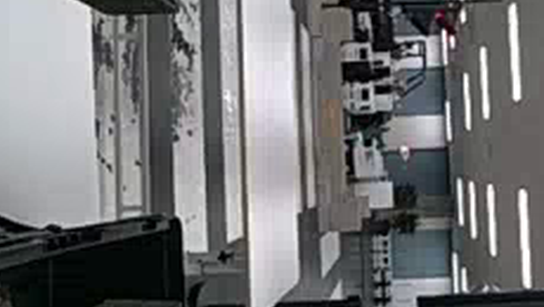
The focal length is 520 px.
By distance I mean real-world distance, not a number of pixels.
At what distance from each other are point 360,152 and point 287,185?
7.31 meters

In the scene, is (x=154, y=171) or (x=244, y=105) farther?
(x=154, y=171)

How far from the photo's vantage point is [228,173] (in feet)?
11.27

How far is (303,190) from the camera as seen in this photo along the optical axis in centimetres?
592.6

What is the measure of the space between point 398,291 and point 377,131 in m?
2.99

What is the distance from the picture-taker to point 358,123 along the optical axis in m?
9.03

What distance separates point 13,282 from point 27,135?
14.9cm

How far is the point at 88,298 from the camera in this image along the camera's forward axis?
596 mm

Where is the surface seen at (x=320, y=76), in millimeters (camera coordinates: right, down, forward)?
(686, -1053, 7032)

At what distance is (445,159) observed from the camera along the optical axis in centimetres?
875.0

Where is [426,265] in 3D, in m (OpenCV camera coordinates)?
(2.838, 2.064, 9.071)

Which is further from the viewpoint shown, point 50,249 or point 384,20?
point 384,20

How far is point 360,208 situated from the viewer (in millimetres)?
7174

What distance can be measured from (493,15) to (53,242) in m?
7.64

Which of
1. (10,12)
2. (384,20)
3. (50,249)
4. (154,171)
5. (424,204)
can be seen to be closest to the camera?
(50,249)

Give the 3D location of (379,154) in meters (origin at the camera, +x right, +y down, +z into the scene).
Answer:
(1.928, 0.020, 8.970)

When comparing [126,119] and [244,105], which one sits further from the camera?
[126,119]

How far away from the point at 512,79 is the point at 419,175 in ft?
10.24

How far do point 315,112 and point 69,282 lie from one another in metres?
6.32

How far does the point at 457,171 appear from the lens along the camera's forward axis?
8.27 meters

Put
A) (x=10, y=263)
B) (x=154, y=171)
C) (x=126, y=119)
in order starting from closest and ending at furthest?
(x=10, y=263) < (x=126, y=119) < (x=154, y=171)

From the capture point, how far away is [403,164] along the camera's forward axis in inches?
356.22

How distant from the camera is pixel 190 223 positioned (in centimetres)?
280.5
